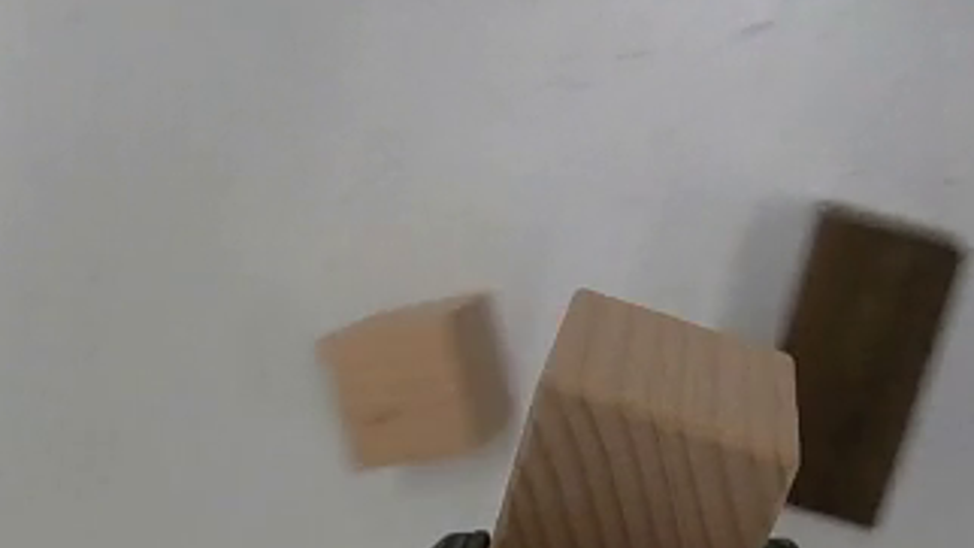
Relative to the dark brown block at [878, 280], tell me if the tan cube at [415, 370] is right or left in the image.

left

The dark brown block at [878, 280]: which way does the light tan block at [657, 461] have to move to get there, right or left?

right

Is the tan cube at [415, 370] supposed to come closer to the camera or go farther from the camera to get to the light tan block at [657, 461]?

closer

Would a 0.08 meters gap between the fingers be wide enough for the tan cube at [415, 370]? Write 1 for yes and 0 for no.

1

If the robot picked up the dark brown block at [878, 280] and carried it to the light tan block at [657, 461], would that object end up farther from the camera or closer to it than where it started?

closer

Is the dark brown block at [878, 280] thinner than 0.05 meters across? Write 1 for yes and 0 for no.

1

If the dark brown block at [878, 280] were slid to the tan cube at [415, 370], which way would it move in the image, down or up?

down

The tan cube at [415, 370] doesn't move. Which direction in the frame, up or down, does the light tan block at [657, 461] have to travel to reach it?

up

